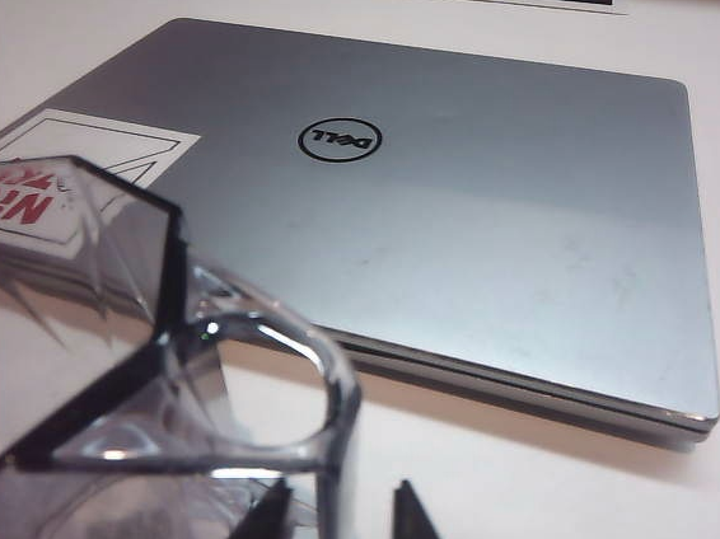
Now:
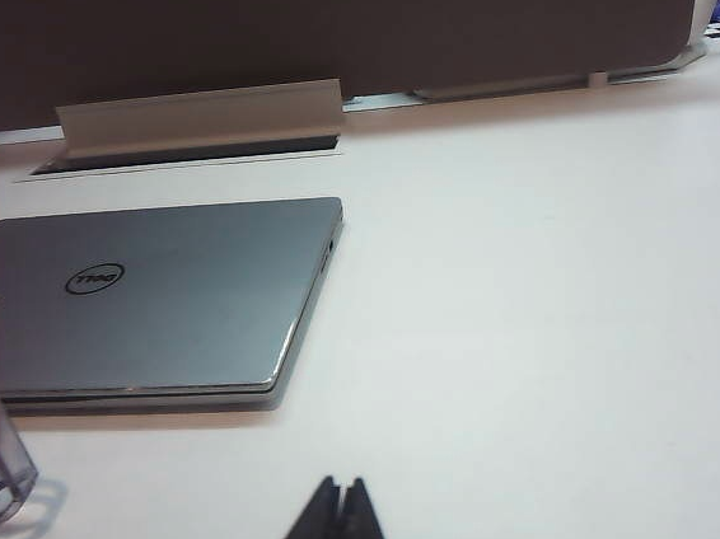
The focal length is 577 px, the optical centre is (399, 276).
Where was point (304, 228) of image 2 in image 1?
[646, 123]
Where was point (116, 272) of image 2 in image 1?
[370, 136]
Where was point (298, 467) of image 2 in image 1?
out of view
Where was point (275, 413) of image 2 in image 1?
[691, 461]
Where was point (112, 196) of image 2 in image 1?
[310, 15]
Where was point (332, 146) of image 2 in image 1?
[606, 1]
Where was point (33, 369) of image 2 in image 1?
[279, 277]
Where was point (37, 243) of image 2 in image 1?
[238, 63]
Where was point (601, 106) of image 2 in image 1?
out of view
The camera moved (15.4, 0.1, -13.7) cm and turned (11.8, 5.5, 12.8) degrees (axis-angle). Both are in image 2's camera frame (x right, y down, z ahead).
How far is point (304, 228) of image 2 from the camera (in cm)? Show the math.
In image 1: (646, 123)
Lens distortion: small
With the camera's turn undone = (646, 123) rotated by (-11.8, -5.5, -12.8) degrees = (551, 206)
Disparity in x = 551 − 304 = 247 px
Pixels from centre = 551 − 399 = 152 px
Depth = (focal length × move right − pixels from centre × move ahead) / disparity = (577 × 15.4 − 152 × (-13.7)) / 247 = (8885.8 − (-2082.4)) / 247 = 10968.2 / 247 = 44.4 cm
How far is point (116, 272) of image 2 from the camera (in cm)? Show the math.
In image 1: (370, 136)
Lens distortion: small
With the camera's turn undone = (370, 136) rotated by (-11.8, -5.5, -12.8) degrees = (299, 272)
Disparity in x = 299 − 116 = 183 px
Pixels from centre = 299 − 399 = -100 px
Depth = (focal length × move right − pixels from centre × move ahead) / disparity = (577 × 15.4 − (-100) × (-13.7)) / 183 = (8885.8 − 1370) / 183 = 7515.8 / 183 = 41.1 cm
